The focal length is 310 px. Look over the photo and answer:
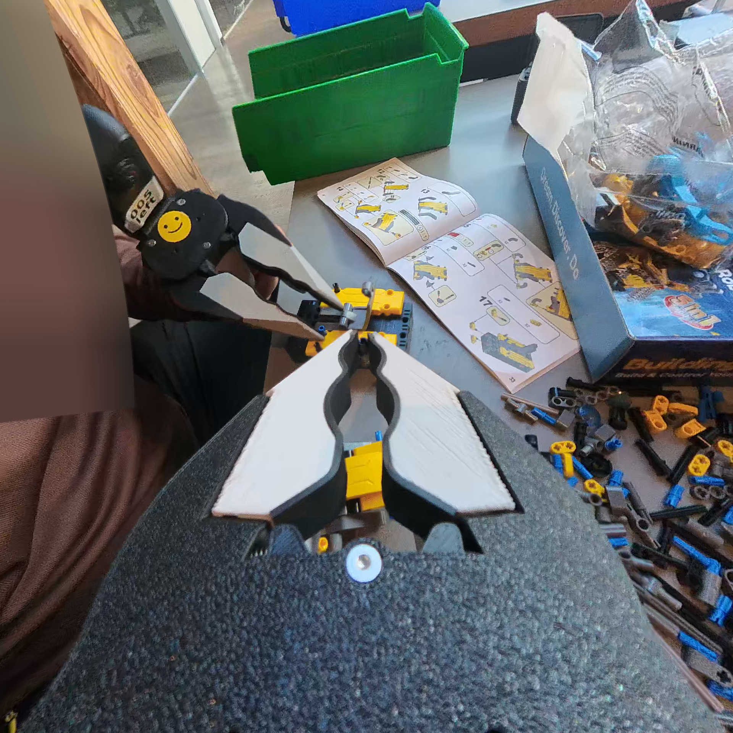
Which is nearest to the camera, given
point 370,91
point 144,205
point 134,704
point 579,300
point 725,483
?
point 134,704

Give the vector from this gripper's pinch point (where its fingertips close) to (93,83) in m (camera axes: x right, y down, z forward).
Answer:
(-0.497, -0.501, 0.407)

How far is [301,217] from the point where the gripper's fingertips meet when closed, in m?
0.321

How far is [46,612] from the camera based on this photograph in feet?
0.781

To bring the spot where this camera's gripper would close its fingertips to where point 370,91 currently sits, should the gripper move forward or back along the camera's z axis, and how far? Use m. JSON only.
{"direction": "forward", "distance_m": 0.211}

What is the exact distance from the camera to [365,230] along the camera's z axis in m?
0.337

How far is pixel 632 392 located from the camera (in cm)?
22.1

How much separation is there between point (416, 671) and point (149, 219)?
0.304m

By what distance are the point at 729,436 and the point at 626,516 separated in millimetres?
90

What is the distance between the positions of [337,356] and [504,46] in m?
0.676

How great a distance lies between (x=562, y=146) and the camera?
0.271m

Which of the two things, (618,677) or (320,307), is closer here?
(618,677)

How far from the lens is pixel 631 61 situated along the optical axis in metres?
0.201

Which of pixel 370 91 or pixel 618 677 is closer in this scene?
pixel 618 677

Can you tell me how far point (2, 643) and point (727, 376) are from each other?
21.22 inches

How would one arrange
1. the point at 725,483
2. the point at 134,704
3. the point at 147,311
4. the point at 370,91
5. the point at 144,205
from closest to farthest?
the point at 134,704
the point at 725,483
the point at 144,205
the point at 147,311
the point at 370,91

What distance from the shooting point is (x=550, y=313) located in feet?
0.879

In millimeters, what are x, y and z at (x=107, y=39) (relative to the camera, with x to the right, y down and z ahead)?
(-495, -625, 588)

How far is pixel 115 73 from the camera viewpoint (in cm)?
59.6

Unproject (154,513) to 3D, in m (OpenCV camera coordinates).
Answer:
(-0.043, 0.030, 0.063)

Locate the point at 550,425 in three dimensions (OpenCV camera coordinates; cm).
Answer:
(13.3, 4.2, 22.2)

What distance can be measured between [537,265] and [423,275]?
0.351 feet

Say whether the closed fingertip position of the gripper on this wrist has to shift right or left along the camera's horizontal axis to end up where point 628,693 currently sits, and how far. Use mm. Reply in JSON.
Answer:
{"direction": "right", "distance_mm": 34}

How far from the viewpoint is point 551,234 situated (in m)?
0.299

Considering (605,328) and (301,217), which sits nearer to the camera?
(605,328)

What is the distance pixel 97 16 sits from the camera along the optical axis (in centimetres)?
57.2

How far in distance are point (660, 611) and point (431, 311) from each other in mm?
241
